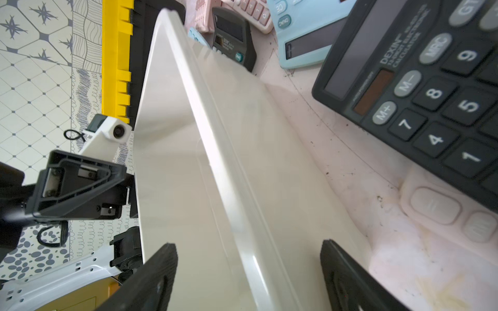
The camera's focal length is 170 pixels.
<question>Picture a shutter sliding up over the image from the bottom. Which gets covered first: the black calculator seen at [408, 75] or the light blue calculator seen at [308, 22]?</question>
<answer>the black calculator</answer>
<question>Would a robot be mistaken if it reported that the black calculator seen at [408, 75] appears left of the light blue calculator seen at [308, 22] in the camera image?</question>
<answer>yes</answer>
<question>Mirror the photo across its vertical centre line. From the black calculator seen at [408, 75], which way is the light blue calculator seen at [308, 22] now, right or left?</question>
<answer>right</answer>
